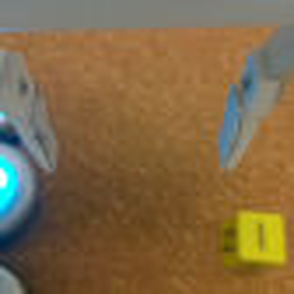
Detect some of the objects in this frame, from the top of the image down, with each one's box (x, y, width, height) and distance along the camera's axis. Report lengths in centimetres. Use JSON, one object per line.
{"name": "white round blue light", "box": [0, 158, 18, 56], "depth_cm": 23.9}
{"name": "yellow cube", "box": [220, 210, 67, 60], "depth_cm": 26.1}

